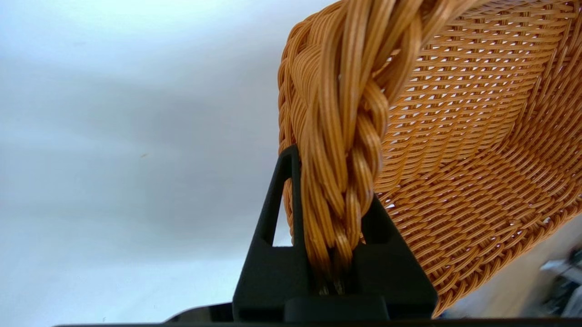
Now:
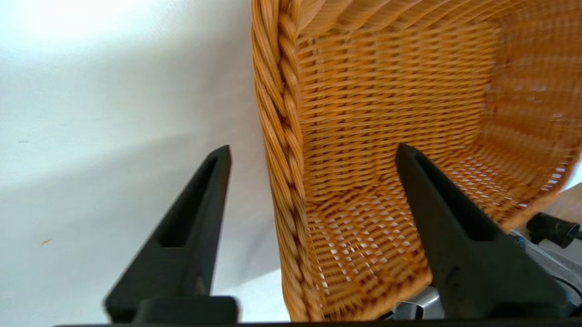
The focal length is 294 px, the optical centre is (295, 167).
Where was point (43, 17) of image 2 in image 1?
[201, 27]
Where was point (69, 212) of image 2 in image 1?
[157, 143]
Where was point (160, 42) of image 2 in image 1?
[251, 60]
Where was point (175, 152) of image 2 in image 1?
[233, 127]
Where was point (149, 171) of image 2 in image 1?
[213, 134]
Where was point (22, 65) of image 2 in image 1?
[179, 47]
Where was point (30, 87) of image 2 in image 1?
[177, 60]
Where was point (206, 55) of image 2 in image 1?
[272, 75]
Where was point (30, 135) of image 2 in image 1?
[162, 86]
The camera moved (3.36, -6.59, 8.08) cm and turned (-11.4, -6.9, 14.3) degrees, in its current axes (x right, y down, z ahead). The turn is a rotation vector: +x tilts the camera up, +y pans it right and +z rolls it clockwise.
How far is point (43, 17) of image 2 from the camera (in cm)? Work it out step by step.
In image 1: (201, 27)
Lens distortion: small
With the camera's turn undone = (201, 27) rotated by (11.4, 6.9, -14.3) degrees = (189, -18)
Parallax in x = 189 − 43 = 146 px
Pixels from centre = 189 − 295 = -106 px
Depth = (focal length × move right − pixels from centre × move ahead) / parallax = (294 × 3.36 − (-106) × 8.08) / 146 = (987.84 − (-856.48)) / 146 = 1844.32 / 146 = 12.6 cm
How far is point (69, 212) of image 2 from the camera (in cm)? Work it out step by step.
In image 1: (157, 143)
Lens distortion: small
With the camera's turn undone = (157, 143) rotated by (11.4, 6.9, -14.3) degrees = (186, 116)
Parallax in x = 186 − 69 = 117 px
Pixels from centre = 186 − 295 = -109 px
Depth = (focal length × move right − pixels from centre × move ahead) / parallax = (294 × 3.36 − (-109) × 8.08) / 117 = (987.84 − (-880.72)) / 117 = 1868.56 / 117 = 16.0 cm
